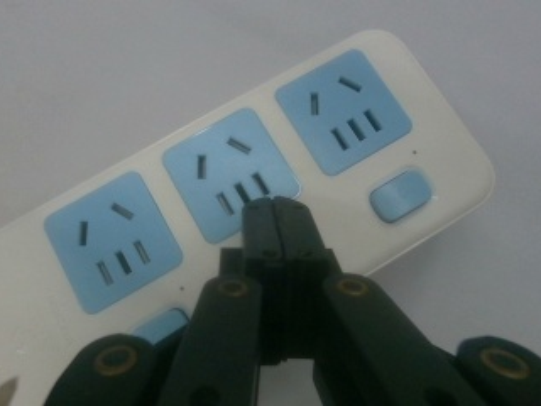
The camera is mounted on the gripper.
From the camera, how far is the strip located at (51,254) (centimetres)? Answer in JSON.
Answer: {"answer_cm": 10.6}
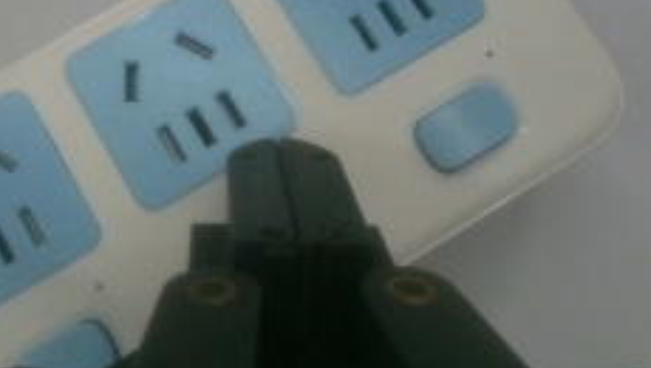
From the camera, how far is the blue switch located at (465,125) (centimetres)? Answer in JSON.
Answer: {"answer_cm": 11.7}
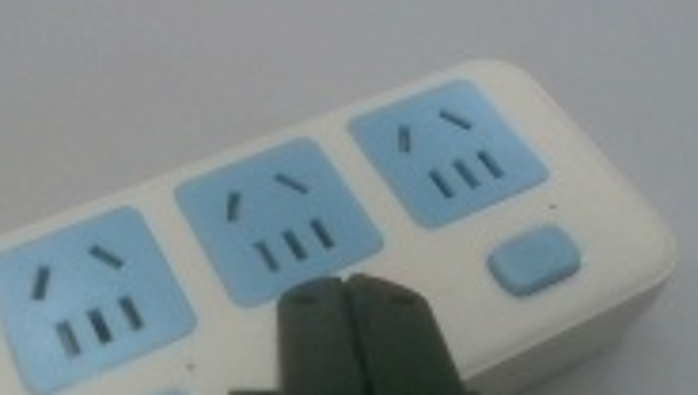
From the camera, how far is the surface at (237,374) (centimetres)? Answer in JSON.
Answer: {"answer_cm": 14.8}
